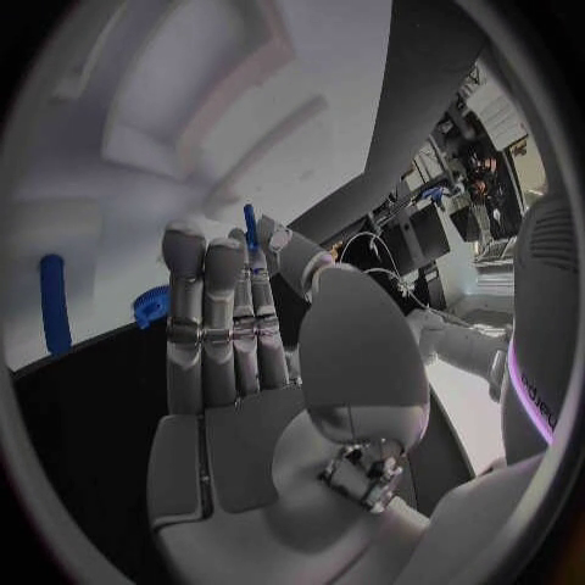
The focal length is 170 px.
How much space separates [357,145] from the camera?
0.139m

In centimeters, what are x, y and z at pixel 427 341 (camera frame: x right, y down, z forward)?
(35.9, 10.4, 32.6)

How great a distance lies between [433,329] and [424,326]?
0.026m

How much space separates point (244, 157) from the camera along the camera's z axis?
9.4 cm

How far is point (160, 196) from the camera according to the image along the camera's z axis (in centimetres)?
7.8

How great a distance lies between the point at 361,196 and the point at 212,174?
34.2cm

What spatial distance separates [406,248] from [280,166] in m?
1.213

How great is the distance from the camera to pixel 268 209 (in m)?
0.175

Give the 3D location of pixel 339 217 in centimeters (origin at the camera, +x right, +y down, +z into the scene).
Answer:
(13.8, -15.9, 41.0)

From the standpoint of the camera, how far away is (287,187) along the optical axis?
0.501ft

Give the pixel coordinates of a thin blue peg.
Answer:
(249, 223)

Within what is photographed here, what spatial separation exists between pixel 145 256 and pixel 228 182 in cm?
9.3

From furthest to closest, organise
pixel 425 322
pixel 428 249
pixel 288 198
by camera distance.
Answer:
pixel 428 249, pixel 425 322, pixel 288 198

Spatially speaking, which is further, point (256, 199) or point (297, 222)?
point (297, 222)

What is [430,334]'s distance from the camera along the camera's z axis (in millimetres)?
320

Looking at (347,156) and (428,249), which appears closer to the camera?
(347,156)

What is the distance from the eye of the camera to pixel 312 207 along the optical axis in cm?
25.8

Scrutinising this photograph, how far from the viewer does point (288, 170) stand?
0.129m
